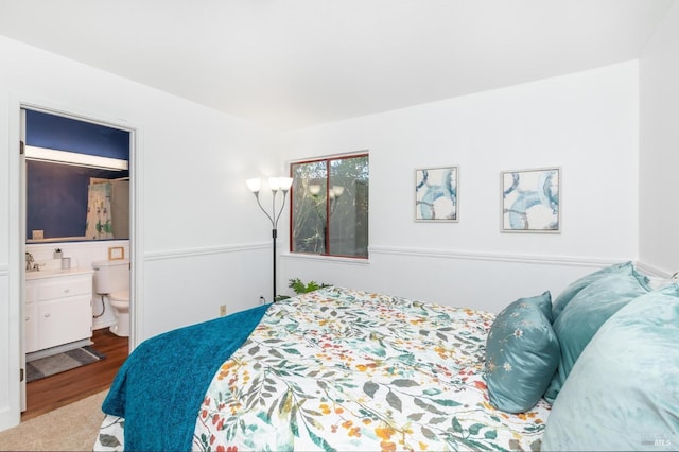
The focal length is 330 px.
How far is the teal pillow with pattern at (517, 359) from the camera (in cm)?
108.5
